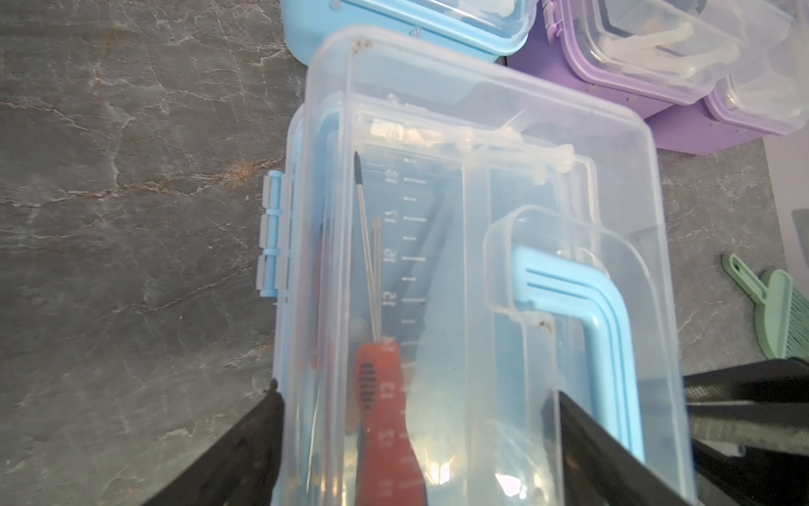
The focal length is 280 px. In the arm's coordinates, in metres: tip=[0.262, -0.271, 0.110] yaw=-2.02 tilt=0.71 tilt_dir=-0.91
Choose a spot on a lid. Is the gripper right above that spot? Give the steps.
Lid: at (675, 44)
Going straight down, the gripper lands at: (352, 355)
Gap right in the image ≈ 0.204 m
Gap up in the image ≈ 0.199 m
Image right, in the arm's axes = (cos(yaw), sin(yaw)) = (cos(-2.02), sin(-2.02)) = (-0.434, -0.901)
Image up, in the arm's axes = (-sin(yaw), cos(yaw)) = (0.901, -0.434)
Move = gap right * image right + gap up * image up = 0.204 * (-0.434, -0.901) + 0.199 * (0.901, -0.434) = (0.091, -0.270) m
New position = tip + move = (0.262, -0.271) + (0.091, -0.270) = (0.353, -0.541) m
Distance to move = sqrt(0.091^2 + (-0.270)^2) = 0.285 m
Lined up (within 0.02 m)? 0.285 >= 0.02, so no
